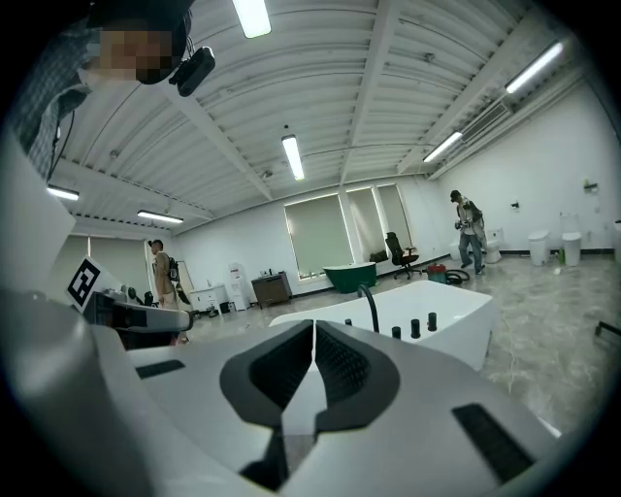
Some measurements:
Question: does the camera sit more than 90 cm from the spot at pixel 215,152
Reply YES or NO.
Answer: YES

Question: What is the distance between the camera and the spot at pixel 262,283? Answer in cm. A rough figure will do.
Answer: 388 cm

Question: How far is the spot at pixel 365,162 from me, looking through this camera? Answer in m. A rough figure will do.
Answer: 3.60 m

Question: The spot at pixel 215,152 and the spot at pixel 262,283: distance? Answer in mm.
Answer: 3278 mm

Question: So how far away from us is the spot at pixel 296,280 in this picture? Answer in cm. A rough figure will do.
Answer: 444 cm

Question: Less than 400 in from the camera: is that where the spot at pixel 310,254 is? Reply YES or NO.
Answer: YES

